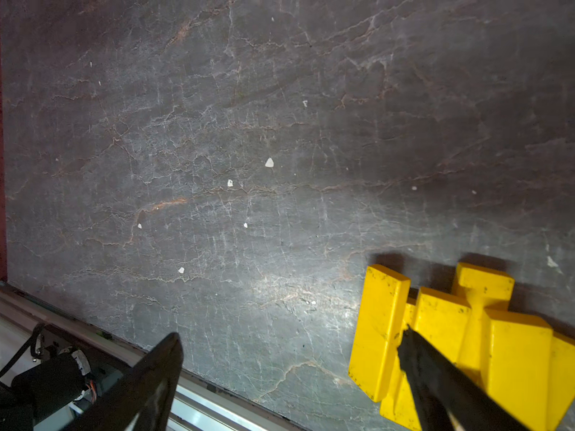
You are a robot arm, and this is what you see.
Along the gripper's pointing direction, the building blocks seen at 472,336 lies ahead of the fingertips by 52 mm.
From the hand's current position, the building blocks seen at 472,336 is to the right.
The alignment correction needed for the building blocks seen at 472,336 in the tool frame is 125 mm to the right and 59 mm down.
